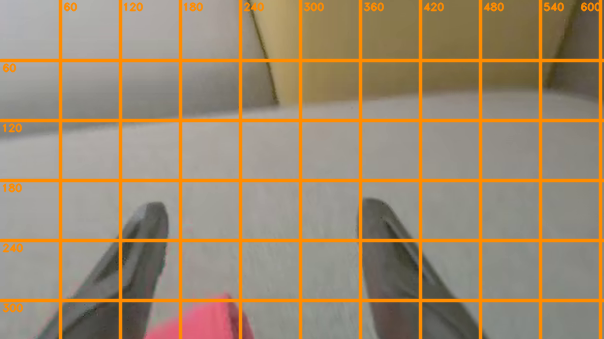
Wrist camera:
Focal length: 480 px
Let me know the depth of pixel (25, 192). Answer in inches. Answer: I'd say 12 in.
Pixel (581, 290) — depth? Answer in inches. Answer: Approximately 10 in.
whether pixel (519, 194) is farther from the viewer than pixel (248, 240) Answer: yes
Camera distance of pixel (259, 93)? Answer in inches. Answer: It's 24 in away.
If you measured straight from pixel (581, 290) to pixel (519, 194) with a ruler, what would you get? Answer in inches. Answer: I'd say 3 in.
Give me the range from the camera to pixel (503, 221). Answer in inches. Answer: Somewhere near 12 in.
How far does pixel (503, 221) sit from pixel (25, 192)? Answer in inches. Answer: Around 12 in.
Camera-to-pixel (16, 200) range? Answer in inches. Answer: Somewhere near 12 in.
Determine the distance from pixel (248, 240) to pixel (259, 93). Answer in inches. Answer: approx 14 in
